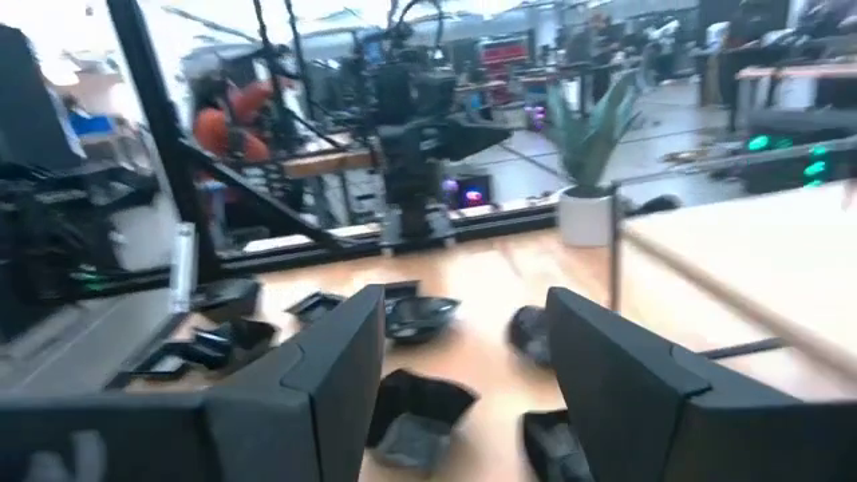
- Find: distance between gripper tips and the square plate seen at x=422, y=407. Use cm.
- Measured from the fingertips, the square plate seen at x=422, y=407 is 29.0 cm away.
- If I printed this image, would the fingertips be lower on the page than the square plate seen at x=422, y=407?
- No.
